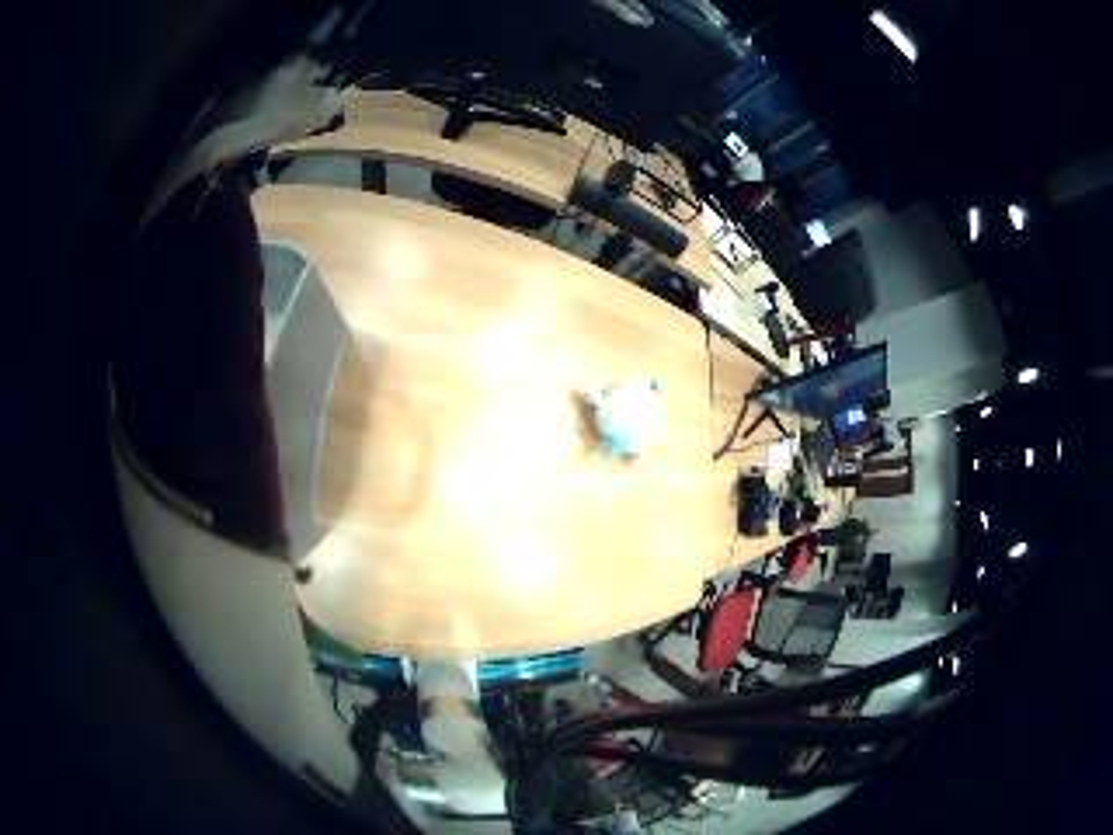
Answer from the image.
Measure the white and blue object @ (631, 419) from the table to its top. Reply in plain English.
The white and blue object @ (631, 419) rises 0.095 m from the table.
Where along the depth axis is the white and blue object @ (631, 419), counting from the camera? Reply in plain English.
In this image, the depth of the white and blue object @ (631, 419) is roughly 0.384 m.
